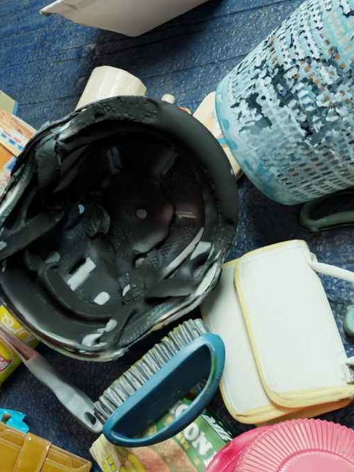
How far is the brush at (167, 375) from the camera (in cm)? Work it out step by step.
Edges: (107, 439), (221, 339)
Real span across the view ≈ 14.1 cm
Apparent span = √((221 - 107)² + (439 - 339)²) = 152 px
Focal length ≈ 640 px
Distance = focal length × real span / apparent span = 640 × 14.1 / 152 = 59.4 cm
